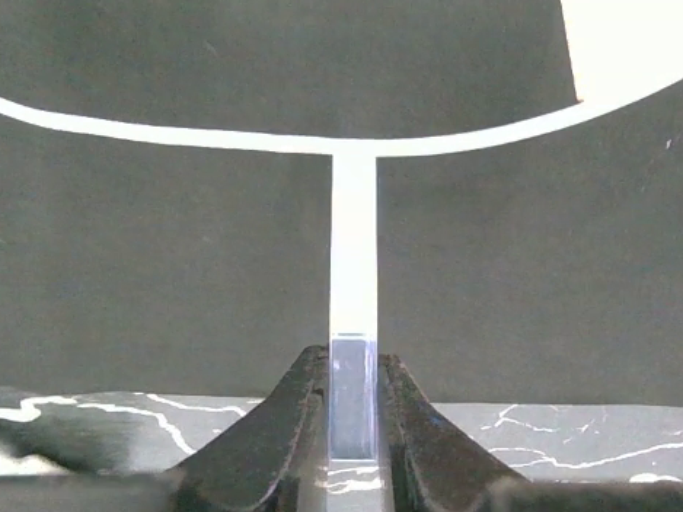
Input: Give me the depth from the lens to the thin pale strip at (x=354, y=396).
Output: 132 mm
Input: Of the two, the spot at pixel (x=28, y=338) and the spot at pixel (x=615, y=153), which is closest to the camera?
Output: the spot at pixel (x=615, y=153)
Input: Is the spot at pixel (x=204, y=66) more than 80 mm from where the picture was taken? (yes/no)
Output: yes
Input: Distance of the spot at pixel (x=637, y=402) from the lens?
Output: 256 mm
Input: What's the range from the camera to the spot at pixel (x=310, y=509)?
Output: 90 mm
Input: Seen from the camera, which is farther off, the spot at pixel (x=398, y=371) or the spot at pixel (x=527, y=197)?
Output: the spot at pixel (x=527, y=197)
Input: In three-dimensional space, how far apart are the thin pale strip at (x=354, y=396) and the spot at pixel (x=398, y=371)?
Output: 12 mm
